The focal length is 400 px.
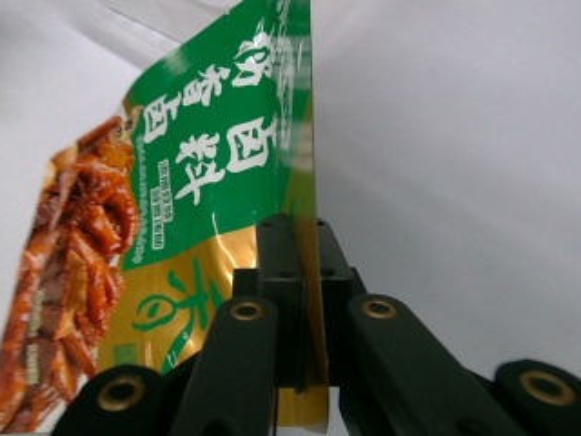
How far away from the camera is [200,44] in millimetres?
168

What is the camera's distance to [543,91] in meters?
0.181

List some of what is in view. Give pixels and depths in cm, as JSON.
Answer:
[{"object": "pouch", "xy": [182, 209], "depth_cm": 16.1}]

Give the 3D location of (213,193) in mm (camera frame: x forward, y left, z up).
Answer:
(152, 30, 10)

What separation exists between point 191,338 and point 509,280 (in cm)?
12.0

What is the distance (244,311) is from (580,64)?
0.636ft

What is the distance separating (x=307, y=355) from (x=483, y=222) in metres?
0.116

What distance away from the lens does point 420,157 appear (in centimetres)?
18.1

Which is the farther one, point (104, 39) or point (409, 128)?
point (104, 39)

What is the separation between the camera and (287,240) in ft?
0.304

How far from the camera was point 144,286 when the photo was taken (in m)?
0.168

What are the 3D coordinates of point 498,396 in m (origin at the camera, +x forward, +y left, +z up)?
(0.055, -0.028, -0.024)

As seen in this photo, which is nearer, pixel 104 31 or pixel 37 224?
pixel 37 224

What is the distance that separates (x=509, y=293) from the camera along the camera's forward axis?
0.150 m

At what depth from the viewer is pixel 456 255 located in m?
0.160

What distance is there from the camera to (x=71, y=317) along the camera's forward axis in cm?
18.0

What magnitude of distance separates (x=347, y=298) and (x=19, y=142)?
277mm

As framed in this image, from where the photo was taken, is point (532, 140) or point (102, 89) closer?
point (532, 140)
